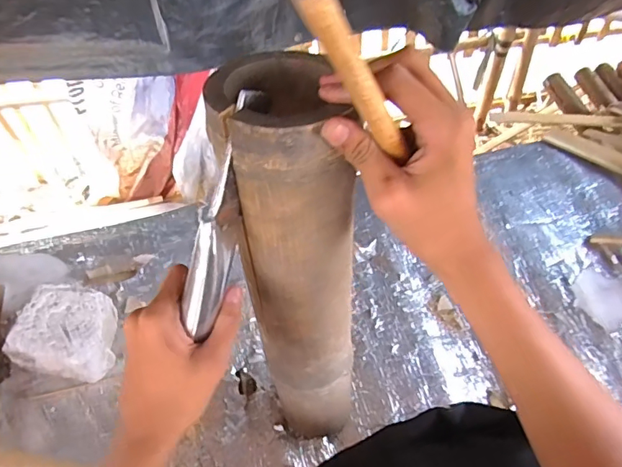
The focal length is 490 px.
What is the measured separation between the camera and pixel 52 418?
0.689 metres

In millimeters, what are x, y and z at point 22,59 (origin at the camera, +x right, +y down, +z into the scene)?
(-606, -365, 1028)

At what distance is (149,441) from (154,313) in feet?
0.307

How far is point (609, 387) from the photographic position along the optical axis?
72.4cm

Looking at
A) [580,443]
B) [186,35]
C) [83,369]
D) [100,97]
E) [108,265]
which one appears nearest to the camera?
[580,443]

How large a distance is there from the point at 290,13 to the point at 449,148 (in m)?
1.003

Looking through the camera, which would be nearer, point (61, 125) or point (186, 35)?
point (186, 35)

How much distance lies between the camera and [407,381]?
2.387 feet

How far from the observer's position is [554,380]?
32.2 centimetres

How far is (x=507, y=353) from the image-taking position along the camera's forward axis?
33.3 centimetres

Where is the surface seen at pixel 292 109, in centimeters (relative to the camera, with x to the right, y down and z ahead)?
(-1.4, -9.3, 36.8)

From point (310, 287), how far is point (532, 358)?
7.29 inches

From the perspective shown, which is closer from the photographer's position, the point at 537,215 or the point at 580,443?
the point at 580,443

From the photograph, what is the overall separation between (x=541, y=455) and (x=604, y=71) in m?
1.037

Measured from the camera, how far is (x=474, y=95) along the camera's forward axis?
1.526 m

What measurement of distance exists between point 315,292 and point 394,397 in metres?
0.354

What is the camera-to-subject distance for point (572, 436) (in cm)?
32.2

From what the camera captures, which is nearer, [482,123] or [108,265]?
[108,265]

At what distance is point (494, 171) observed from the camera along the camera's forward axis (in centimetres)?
93.6

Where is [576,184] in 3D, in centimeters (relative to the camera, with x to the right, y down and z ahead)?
(49.7, -9.3, 92.0)

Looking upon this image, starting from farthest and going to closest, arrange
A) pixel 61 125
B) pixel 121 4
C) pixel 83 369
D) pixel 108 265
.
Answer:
pixel 61 125 → pixel 121 4 → pixel 108 265 → pixel 83 369

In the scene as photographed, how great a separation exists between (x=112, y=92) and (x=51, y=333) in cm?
74.0

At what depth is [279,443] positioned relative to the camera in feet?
2.236
